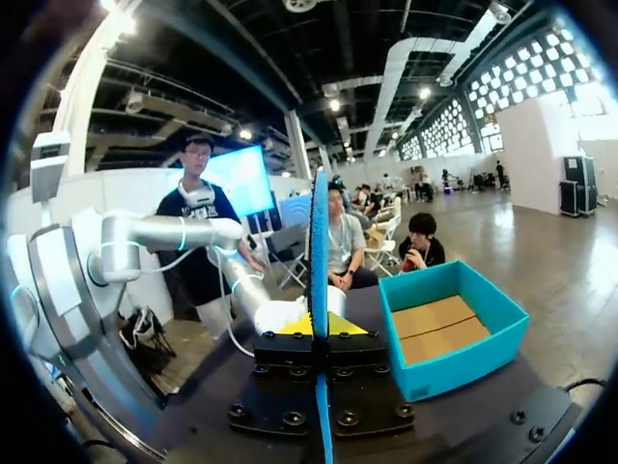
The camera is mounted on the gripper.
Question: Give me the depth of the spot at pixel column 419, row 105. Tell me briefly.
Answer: I'd estimate 5.81m.

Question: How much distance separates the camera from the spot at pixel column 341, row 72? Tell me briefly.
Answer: It's roughly 4.58m from the lens.

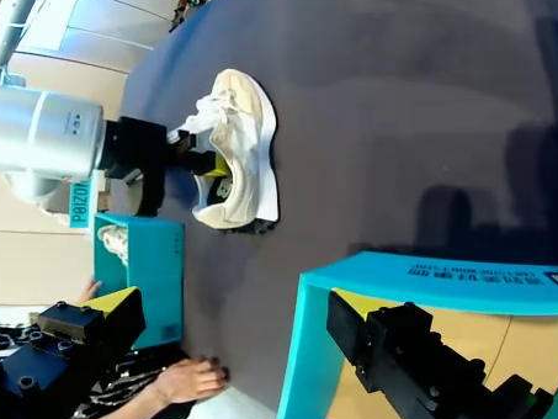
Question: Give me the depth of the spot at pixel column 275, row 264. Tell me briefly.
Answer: I'd estimate 0.41m.

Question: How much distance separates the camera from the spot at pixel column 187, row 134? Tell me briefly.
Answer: It's roughly 0.28m from the lens.

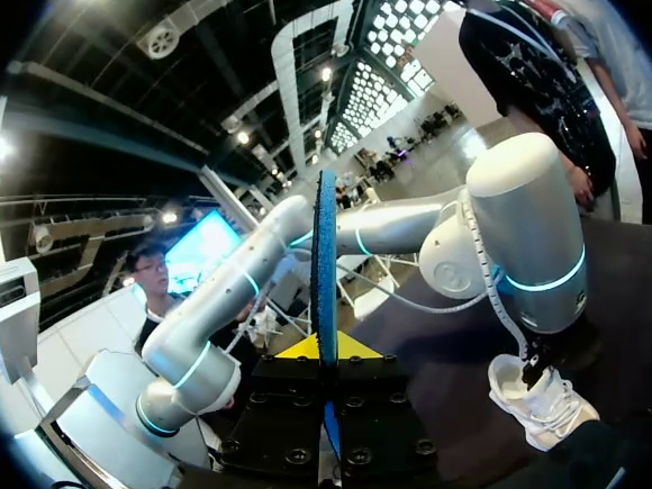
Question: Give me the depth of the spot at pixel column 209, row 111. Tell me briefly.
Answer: I'd estimate 5.00m.

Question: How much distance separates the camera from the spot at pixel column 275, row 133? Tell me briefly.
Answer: It's roughly 7.56m from the lens.

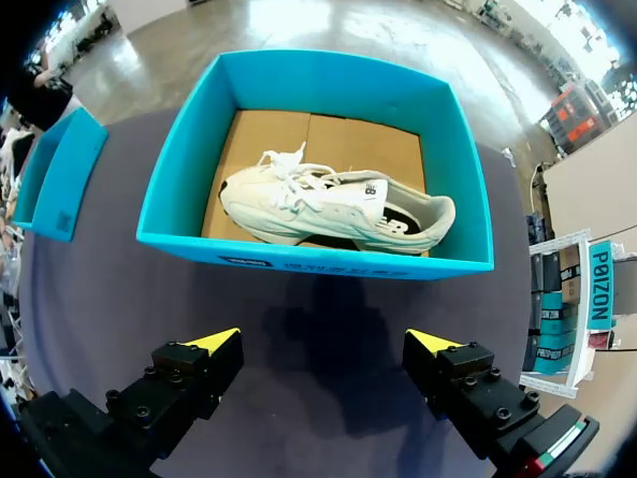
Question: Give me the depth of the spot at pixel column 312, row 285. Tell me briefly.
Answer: I'd estimate 0.31m.

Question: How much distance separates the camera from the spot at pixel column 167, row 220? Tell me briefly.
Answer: It's roughly 0.21m from the lens.

